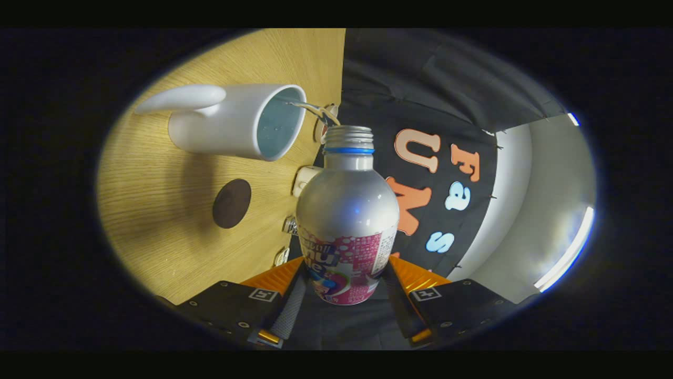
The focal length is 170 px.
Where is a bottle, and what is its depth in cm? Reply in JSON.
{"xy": [347, 203], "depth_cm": 8.8}
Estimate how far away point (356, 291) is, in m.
0.11
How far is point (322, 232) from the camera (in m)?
0.09
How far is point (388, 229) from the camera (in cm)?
9.5
